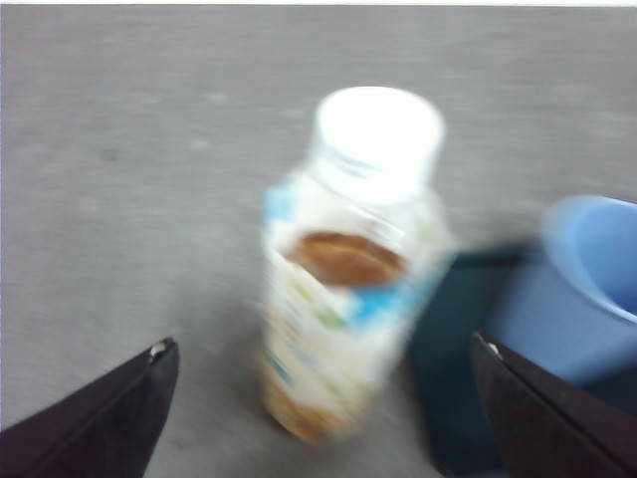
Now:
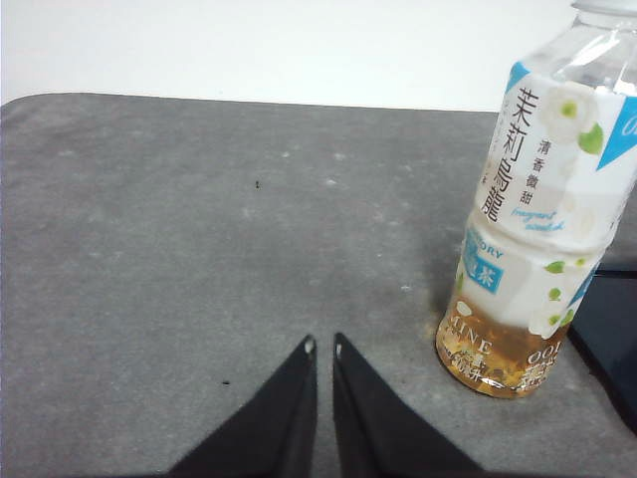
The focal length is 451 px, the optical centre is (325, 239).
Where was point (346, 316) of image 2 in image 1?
[186, 348]
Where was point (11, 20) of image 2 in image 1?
out of view
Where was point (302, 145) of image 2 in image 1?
[171, 84]
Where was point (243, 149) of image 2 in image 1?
[97, 97]
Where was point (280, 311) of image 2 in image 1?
[115, 349]
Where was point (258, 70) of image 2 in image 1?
out of view
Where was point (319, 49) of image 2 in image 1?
out of view
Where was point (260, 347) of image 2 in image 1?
hidden
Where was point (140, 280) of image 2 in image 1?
out of view
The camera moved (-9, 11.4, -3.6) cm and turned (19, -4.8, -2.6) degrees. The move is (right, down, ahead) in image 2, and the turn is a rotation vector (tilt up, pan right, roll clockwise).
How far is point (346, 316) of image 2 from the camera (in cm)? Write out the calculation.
Match in image 1: (186, 348)
Lens distortion: small
Without the rotation = (186, 348) rotated by (-19, 4.8, 2.6) degrees = (200, 515)
Shift in y = 515 - 316 = 199 px
Pixels from centre = 515 - 239 = 276 px
Depth = (focal length × move down - pixels from centre × move ahead) / shift = (451 × 11.4 - 276 × (-3.6)) / 199 = (5141.4 - (-993.6)) / 199 = 6135 / 199 = 30.8 cm
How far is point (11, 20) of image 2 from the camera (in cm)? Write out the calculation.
Match in image 1: out of view, so can't triangulate
Depth ≈ 61.9 cm
